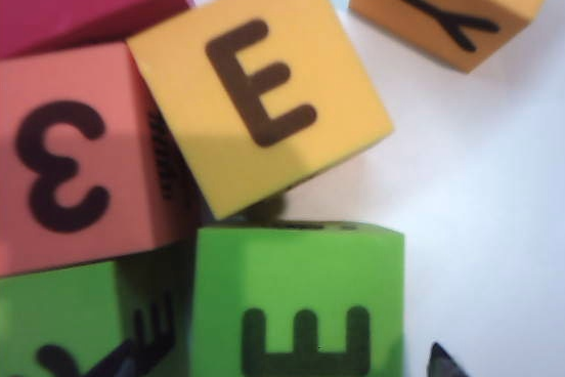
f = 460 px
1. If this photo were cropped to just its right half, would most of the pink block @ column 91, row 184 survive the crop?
No.
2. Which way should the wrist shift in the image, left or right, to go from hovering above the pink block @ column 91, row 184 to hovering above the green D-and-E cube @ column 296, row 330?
Right.
